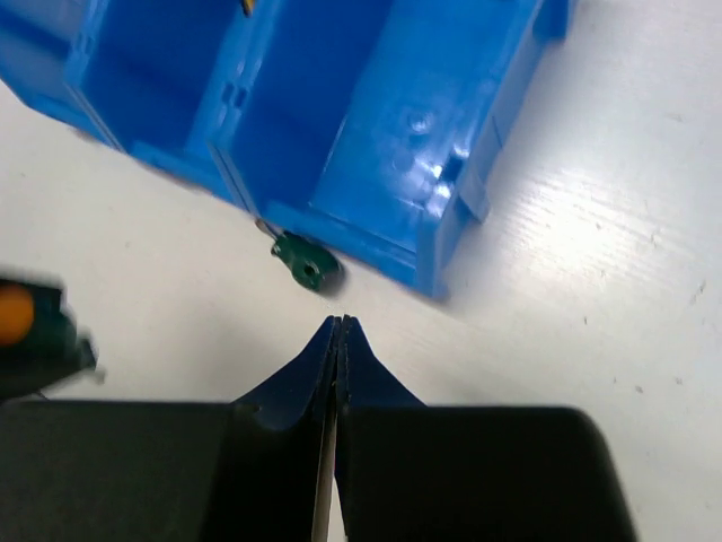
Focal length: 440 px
**Current distance from fingertips to the blue tray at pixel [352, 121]? Give it in cm. Just the number.**
25.0

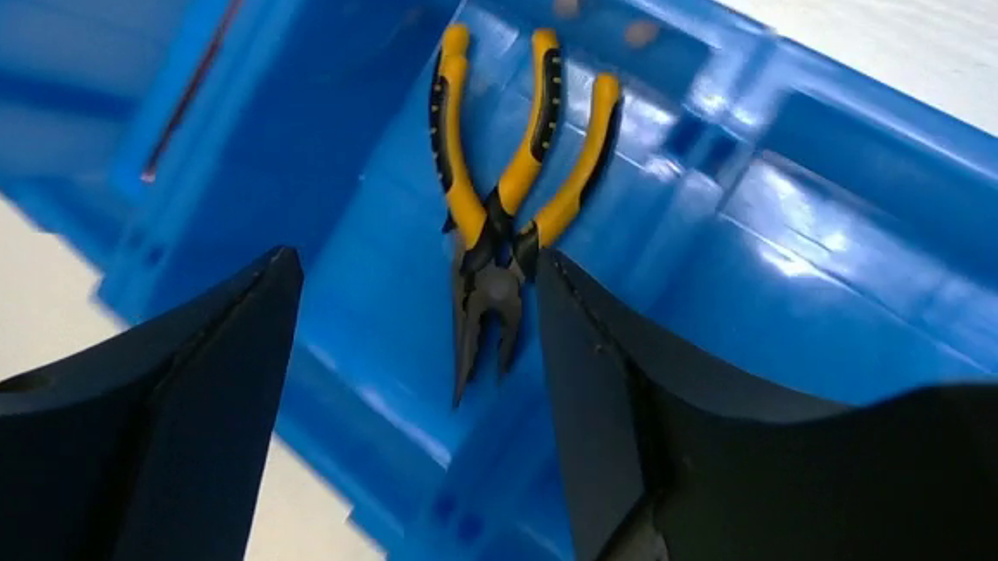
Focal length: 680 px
**Current distance from fingertips to the blue tray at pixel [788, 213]? Give it in cm. Just the number.**
19.3

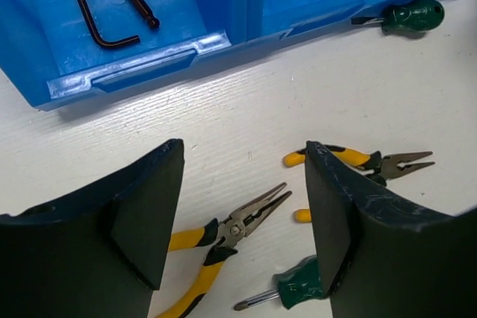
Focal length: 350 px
**Current distance from fingertips to the green screwdriver at pixel [422, 15]? Give it in cm. Just the number.**
28.3

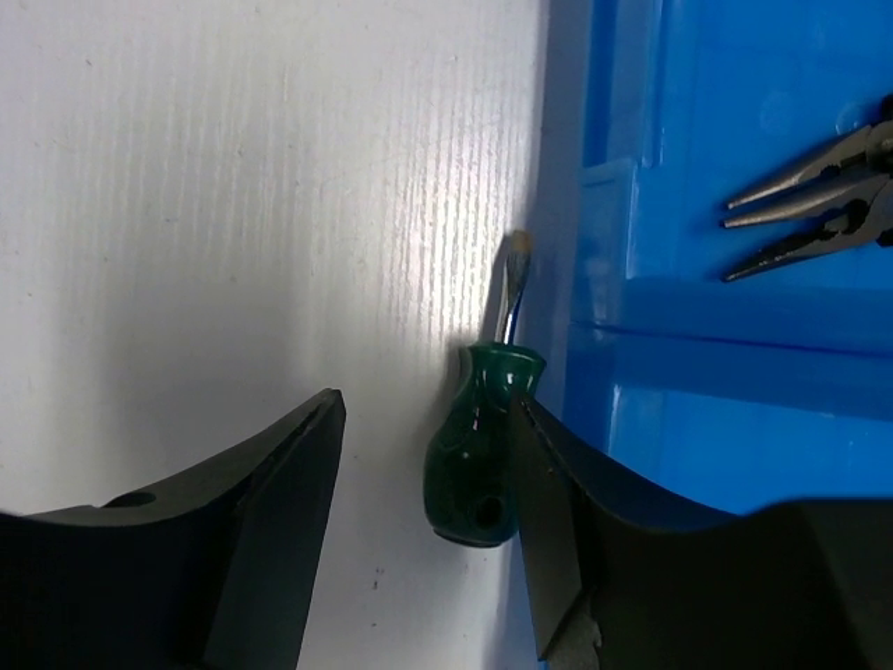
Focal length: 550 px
**Current distance from fingertips to the screwdriver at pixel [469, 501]? Give it in cm. Just the number.**
3.0

